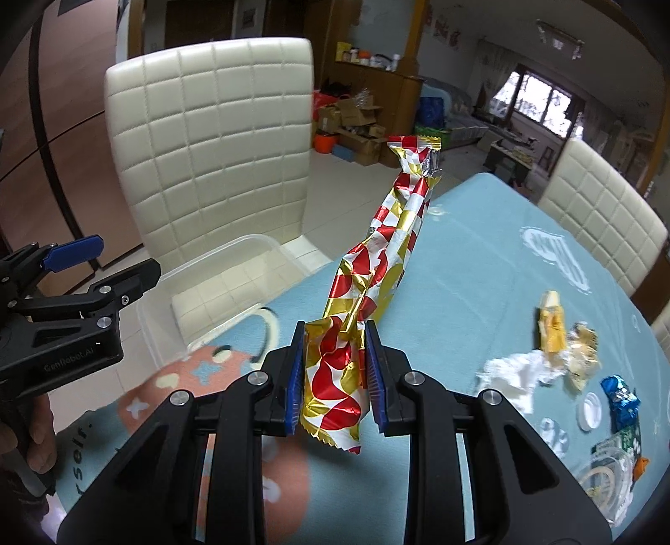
the surface at [445, 244] distance from the surface at [481, 356] = 133 mm
closer: the surface at [445, 244] or the surface at [352, 102] = The surface at [445, 244]
dist the surface at [305, 61] to the surface at [376, 390] = 536 mm
the surface at [481, 356] depth value = 176 mm
range to the surface at [476, 267] = 248 mm
the surface at [376, 390] depth (from camera) = 77 mm
depth of the surface at [447, 180] = 2193 mm
